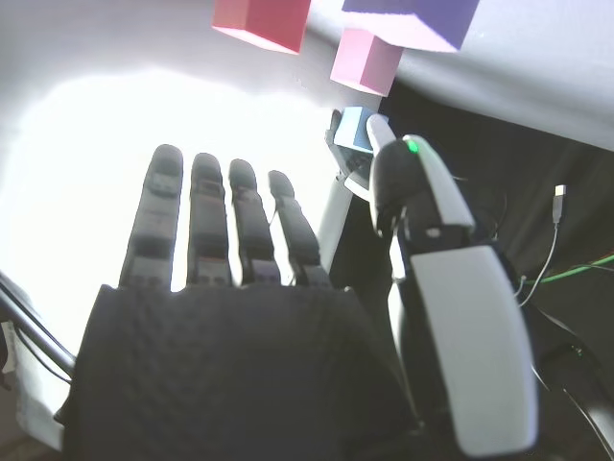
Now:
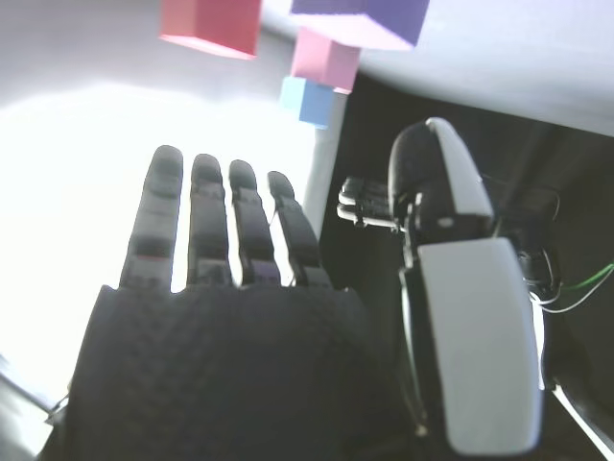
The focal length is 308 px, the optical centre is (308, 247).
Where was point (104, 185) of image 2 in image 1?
[140, 166]
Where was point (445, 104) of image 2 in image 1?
[475, 115]
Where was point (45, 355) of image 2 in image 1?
[67, 322]
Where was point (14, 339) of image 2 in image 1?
[42, 303]
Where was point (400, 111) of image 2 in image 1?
[432, 121]
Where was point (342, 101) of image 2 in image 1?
[376, 106]
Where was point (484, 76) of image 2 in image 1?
[522, 90]
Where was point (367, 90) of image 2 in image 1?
[401, 97]
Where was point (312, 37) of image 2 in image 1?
[354, 40]
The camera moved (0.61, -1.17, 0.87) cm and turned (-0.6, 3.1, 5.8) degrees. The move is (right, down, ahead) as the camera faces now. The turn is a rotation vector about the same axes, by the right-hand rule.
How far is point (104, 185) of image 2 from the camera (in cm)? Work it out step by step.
In image 1: (140, 166)
Lens distortion: too large to triangulate
Depth by eye ≈ 46.3 cm
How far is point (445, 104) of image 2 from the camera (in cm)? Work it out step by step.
In image 1: (475, 115)
Lens distortion: small
With the camera's turn undone = (475, 115) rotated by (0.6, -3.1, -5.8) degrees = (441, 100)
Disparity in x = 441 - 445 = -4 px, too small to triangulate
Depth by eye ≈ 86.8 cm
